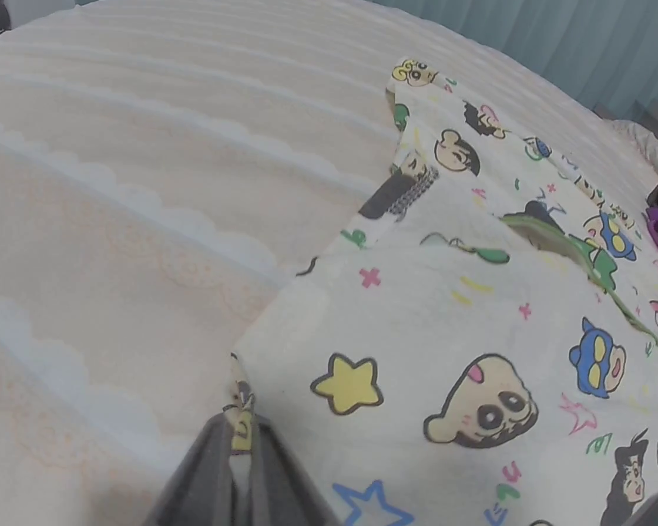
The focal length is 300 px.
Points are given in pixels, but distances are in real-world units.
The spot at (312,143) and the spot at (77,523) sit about 0.201 m from each other.
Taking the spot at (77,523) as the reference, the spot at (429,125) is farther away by 0.184 m.
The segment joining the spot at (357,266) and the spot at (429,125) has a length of 0.172 m.
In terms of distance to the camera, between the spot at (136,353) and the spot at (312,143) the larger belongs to the spot at (312,143).
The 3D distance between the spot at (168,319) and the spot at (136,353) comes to 0.016 m.
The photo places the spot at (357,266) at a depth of 0.116 m.
